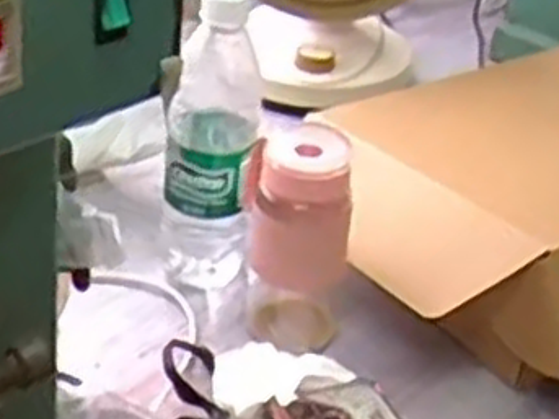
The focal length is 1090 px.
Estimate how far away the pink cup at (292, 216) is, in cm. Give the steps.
Edges: (304, 120), (304, 292)
Physical span ~ 11.7 cm
Apparent span = 292 - 120 = 172 px
Distance from the camera = focal length * physical span / apparent span = 1090 * 11.7 / 172 = 74.1 cm
